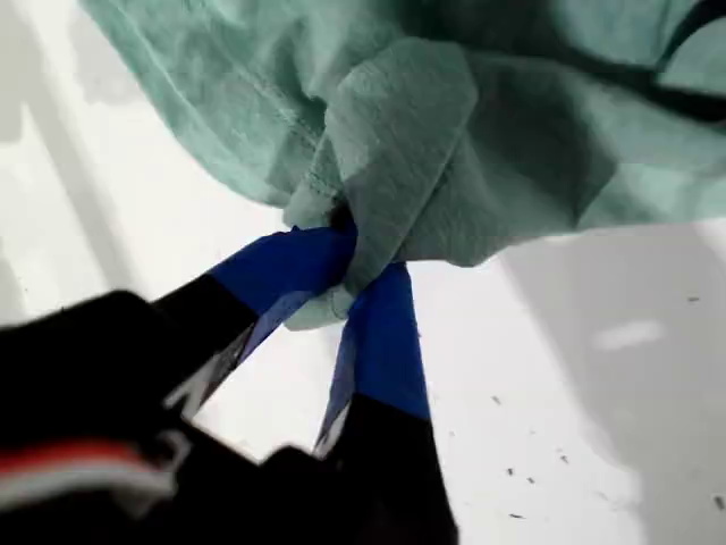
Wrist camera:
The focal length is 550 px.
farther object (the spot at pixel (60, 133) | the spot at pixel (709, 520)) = spot at pixel (60, 133)
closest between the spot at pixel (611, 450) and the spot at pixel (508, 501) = spot at pixel (611, 450)
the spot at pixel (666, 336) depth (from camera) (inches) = 6.8
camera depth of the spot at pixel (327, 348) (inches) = 10.0
